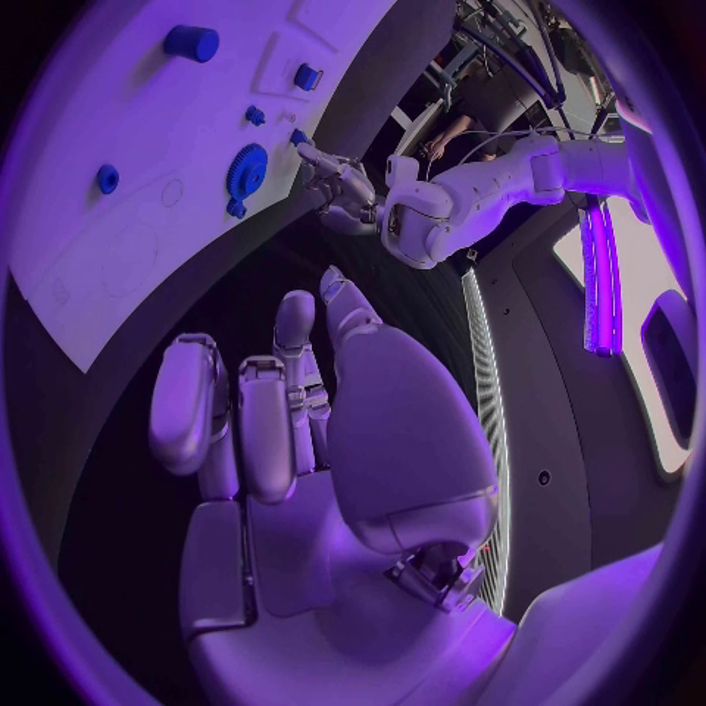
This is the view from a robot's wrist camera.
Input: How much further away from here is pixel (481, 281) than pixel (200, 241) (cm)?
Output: 208.4 cm
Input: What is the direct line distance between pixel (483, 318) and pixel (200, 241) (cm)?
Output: 244.4 cm
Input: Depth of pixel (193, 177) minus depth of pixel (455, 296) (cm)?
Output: -198.5 cm
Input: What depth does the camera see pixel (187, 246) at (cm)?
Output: 17.5 cm
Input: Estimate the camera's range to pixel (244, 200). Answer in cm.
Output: 22.7 cm
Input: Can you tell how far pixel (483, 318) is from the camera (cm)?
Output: 192.1 cm
